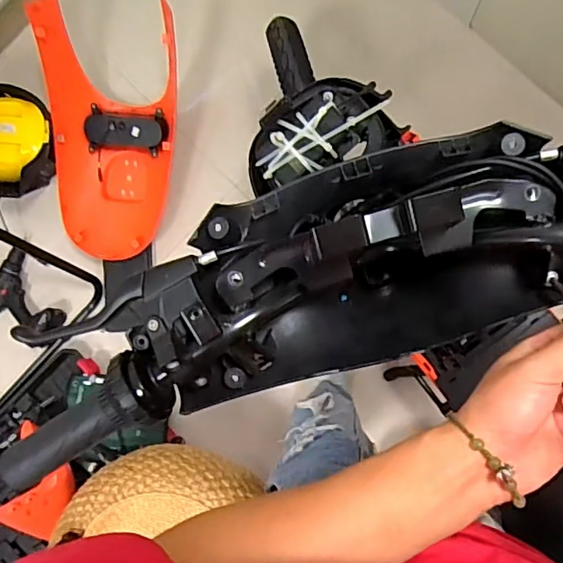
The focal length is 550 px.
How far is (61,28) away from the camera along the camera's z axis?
1.21 metres

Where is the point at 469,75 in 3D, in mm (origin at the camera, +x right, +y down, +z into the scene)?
(433, -475, 1288)

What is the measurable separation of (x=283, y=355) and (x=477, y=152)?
0.670 feet

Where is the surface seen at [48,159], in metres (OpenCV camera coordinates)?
(-0.539, -0.283, 1.297)

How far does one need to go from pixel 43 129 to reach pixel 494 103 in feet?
3.37

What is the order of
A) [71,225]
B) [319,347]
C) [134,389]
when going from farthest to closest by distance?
[71,225] → [319,347] → [134,389]

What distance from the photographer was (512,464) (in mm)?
322

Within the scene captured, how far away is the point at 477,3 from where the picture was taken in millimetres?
1320

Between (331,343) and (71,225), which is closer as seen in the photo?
(331,343)

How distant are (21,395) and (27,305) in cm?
21.9

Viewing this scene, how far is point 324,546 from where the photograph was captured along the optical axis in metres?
0.31

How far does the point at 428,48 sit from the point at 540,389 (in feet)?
3.95

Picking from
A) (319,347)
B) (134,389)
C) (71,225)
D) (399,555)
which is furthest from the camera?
(71,225)

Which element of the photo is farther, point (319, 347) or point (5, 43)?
point (5, 43)

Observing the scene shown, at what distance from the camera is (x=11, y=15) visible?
1.37m

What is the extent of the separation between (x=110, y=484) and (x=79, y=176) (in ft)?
2.35

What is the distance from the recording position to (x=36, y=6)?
3.819 ft

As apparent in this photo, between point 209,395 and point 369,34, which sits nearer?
point 209,395

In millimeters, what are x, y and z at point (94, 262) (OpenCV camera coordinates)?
(-470, -47, 1399)

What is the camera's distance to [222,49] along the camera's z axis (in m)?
1.44

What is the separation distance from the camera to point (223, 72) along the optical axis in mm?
1451

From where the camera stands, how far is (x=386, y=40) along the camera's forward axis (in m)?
1.37

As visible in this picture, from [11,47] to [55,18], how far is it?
25.9 cm
